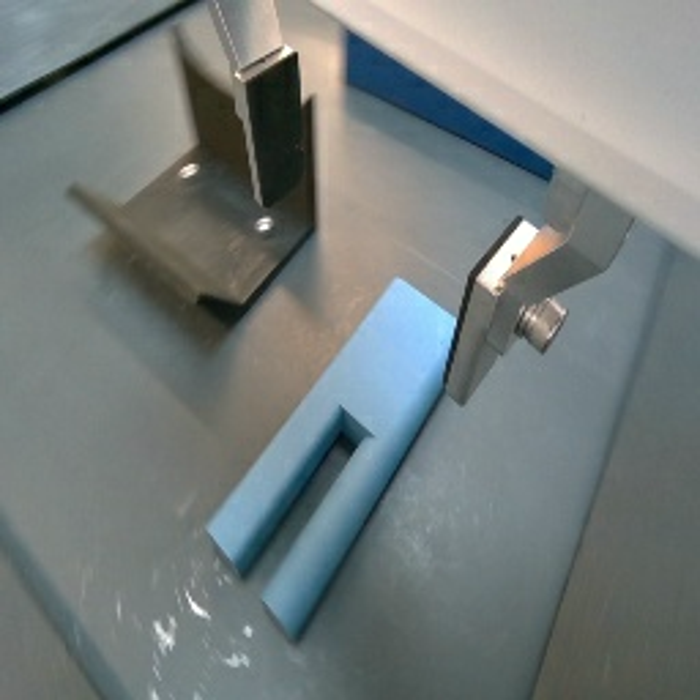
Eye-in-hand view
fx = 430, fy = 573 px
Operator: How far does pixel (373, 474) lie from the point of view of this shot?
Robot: about 0.201 m
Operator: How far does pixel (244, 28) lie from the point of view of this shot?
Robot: about 0.130 m
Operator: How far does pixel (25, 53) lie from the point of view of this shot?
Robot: about 0.377 m
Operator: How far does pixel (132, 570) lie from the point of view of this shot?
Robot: about 0.197 m
